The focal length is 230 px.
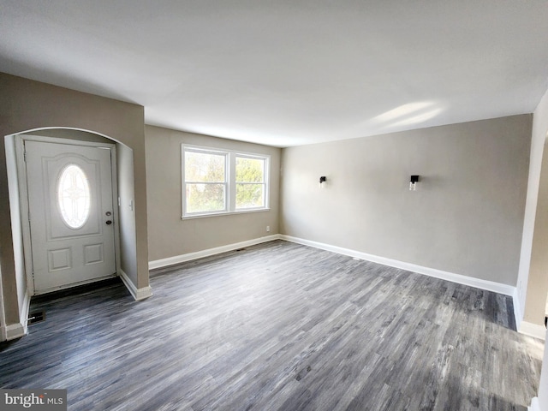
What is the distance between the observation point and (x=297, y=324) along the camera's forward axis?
2605 mm

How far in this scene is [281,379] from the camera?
1860 millimetres

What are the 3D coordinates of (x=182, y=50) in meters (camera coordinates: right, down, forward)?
(-0.69, -1.17, 1.75)

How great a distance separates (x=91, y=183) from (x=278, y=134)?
3.23 metres

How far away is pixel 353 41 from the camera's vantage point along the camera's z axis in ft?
5.25

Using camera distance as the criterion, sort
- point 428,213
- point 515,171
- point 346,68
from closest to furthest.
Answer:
point 346,68
point 515,171
point 428,213

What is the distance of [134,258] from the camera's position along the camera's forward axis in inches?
124

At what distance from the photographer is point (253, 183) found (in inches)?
230

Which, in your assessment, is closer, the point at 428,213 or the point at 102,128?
the point at 102,128

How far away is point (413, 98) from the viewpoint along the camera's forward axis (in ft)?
8.59

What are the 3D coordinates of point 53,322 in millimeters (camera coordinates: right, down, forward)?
(-2433, 1290, 2555)

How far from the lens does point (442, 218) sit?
3879mm

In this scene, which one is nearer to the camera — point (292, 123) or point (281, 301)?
point (281, 301)

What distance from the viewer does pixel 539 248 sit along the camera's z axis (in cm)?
240

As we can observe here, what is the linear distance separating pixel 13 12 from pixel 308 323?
3.37m

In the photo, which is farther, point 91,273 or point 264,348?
point 91,273

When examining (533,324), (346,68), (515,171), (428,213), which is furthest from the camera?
(428,213)

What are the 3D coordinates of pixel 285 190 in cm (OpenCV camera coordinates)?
(31, -41, 629)

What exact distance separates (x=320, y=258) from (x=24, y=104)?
4.78 metres

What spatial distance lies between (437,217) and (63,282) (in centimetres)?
591

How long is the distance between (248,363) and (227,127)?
3.48m

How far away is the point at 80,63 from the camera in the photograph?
195 cm

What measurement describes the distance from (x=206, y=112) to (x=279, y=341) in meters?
2.99
